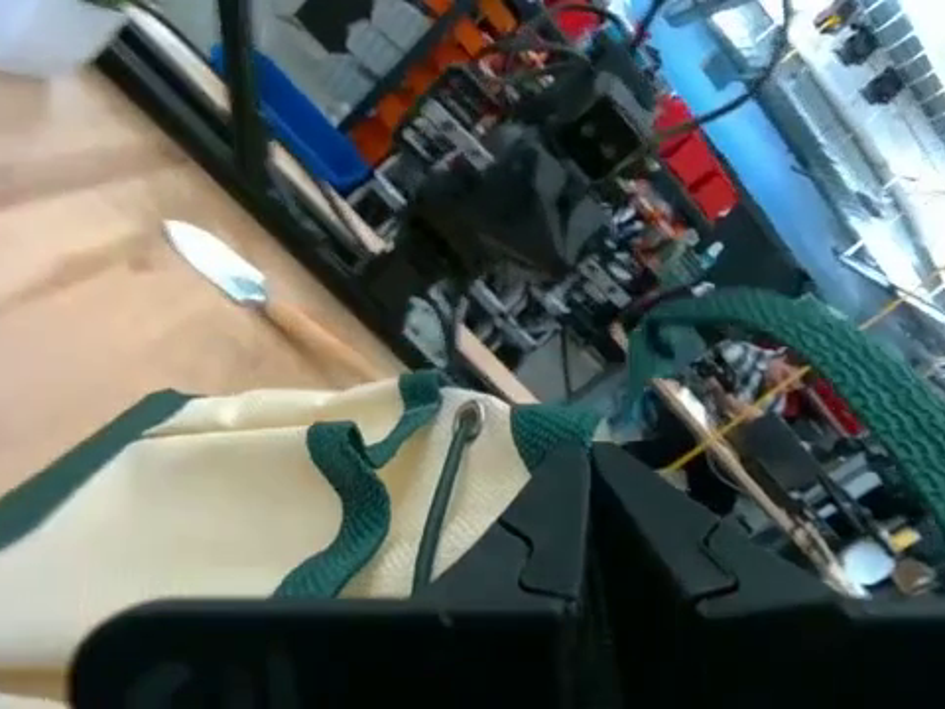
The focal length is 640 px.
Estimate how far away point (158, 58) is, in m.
0.514
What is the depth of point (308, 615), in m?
0.035
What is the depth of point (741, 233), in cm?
442.9
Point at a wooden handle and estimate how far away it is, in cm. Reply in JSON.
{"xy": [306, 331], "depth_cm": 45.0}
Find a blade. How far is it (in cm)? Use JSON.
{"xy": [209, 255], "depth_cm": 42.9}
